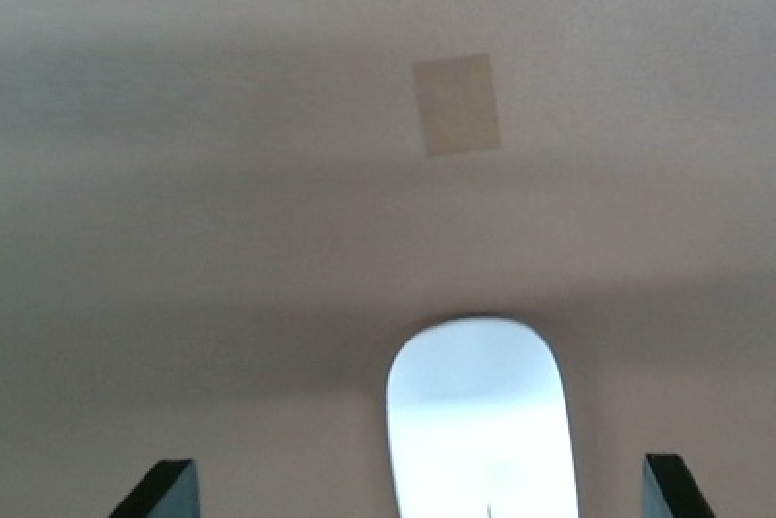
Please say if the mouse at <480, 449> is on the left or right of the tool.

Right, no doubt.

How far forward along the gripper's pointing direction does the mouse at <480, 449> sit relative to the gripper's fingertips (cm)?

Approx. 7.9 centimeters.

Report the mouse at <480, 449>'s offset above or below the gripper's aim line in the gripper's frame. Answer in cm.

Move the gripper 3.0 centimeters down.

